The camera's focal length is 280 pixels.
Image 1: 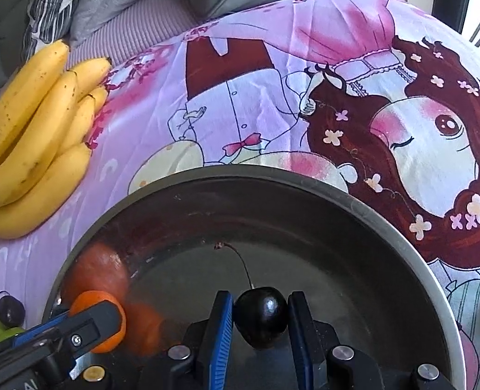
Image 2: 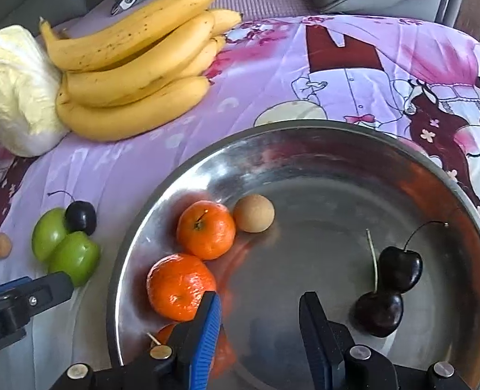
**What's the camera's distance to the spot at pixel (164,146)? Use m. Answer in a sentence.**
That's 0.243m.

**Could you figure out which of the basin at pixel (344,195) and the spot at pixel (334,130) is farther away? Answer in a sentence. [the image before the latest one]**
I think the spot at pixel (334,130).

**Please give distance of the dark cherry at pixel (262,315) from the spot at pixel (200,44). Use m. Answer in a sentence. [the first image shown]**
I'd say 0.286m.

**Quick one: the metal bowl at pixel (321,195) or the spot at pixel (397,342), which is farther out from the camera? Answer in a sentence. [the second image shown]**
The metal bowl at pixel (321,195) is farther.

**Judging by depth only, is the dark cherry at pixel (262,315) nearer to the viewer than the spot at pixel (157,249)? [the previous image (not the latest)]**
yes

